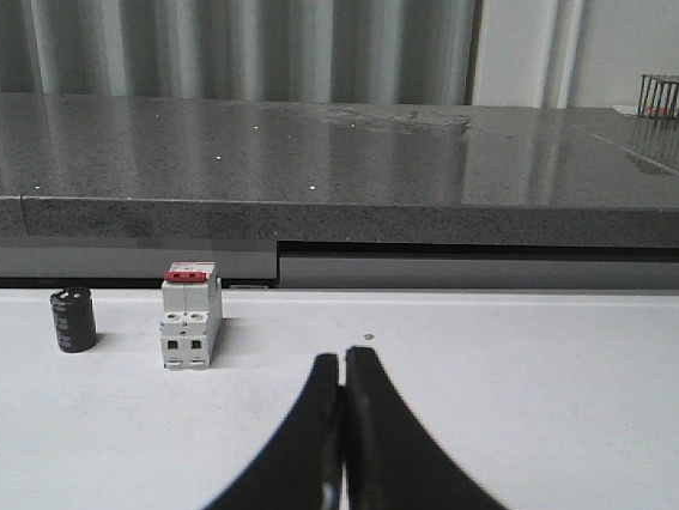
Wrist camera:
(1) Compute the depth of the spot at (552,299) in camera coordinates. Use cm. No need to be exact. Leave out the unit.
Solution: 59
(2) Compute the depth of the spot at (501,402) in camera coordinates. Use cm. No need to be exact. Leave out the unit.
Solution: 44
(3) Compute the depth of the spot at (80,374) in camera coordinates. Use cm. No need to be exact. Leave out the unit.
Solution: 46
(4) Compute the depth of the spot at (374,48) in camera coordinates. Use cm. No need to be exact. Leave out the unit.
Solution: 107
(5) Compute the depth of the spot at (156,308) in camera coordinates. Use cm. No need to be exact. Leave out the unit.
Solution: 56
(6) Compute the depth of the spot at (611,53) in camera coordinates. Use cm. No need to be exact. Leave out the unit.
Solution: 108
